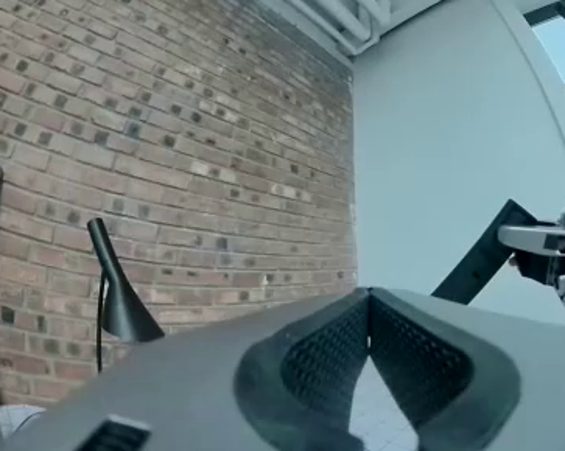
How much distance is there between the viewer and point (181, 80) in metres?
0.800

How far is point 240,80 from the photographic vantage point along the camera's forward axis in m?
0.940

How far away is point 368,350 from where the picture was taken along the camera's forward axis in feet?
0.348

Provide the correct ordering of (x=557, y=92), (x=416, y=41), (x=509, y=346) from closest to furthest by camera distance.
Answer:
(x=509, y=346) < (x=557, y=92) < (x=416, y=41)

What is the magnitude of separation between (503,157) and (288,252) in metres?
0.975

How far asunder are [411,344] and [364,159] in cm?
132.5

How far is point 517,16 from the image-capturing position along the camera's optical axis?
0.462 m

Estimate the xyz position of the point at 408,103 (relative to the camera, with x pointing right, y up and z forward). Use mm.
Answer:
(664, 663, 1038)

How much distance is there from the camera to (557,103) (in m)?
0.406

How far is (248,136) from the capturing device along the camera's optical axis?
95.0 centimetres

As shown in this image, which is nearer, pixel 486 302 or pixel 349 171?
pixel 486 302

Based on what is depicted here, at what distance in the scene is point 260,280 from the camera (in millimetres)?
925

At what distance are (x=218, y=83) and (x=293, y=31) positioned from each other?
0.699m

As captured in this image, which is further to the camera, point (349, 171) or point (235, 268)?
point (349, 171)

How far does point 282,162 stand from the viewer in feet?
3.388

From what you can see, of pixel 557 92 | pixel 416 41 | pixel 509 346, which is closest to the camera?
pixel 509 346

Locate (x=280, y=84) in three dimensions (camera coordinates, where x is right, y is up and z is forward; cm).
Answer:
(-4.3, 69.0, 106.5)

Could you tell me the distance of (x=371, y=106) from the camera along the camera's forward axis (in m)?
1.263

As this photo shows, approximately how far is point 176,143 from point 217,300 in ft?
1.752

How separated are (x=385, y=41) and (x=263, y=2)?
88.3 centimetres

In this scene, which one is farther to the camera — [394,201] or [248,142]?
[394,201]

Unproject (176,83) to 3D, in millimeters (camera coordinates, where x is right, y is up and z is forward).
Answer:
(-424, 492, 791)

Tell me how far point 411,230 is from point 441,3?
1.517 metres
